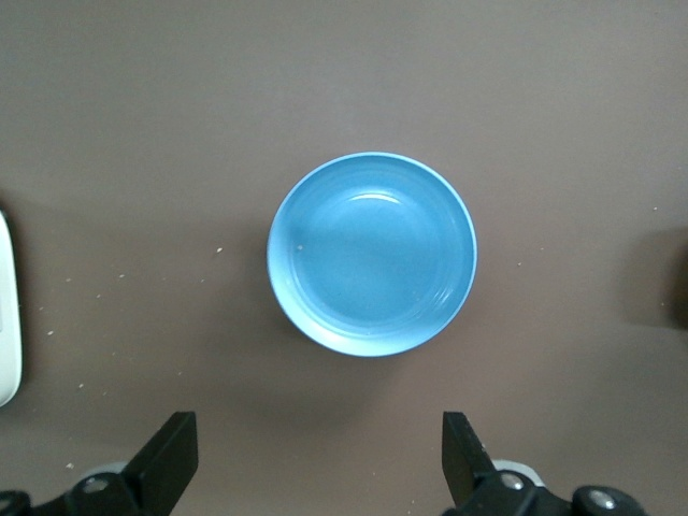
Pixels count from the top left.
Q1. left/right + up/down from the gripper's centerline to the blue plate at (373, 249)
Use a full sentence.
A1. For the TCP to aim directly at the blue plate at (373, 249), the required in-plane correction is 3.5 centimeters right and 5.3 centimeters up.

Q2. How far does the hand need to go straight ahead to be even with the blue plate at (373, 249)? Use a full sentence.
A2. Along the tool axis, the blue plate at (373, 249) sits beyond the tool tip by 25.5 centimeters.

